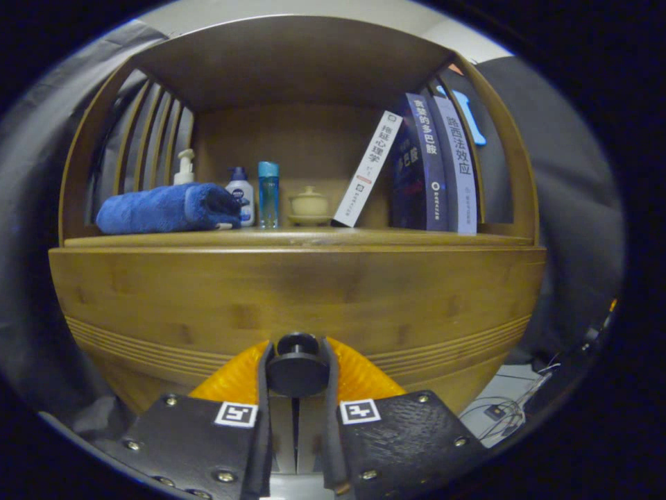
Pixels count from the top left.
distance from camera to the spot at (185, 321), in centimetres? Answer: Roughly 14.1 cm
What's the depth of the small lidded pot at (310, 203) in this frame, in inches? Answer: Roughly 16.2 in
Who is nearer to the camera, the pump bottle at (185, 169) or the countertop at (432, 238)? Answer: The countertop
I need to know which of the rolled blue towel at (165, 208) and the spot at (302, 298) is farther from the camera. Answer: The rolled blue towel at (165, 208)
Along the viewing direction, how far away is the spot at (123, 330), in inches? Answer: Roughly 5.2 in
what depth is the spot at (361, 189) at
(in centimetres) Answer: Roughly 33.5 cm
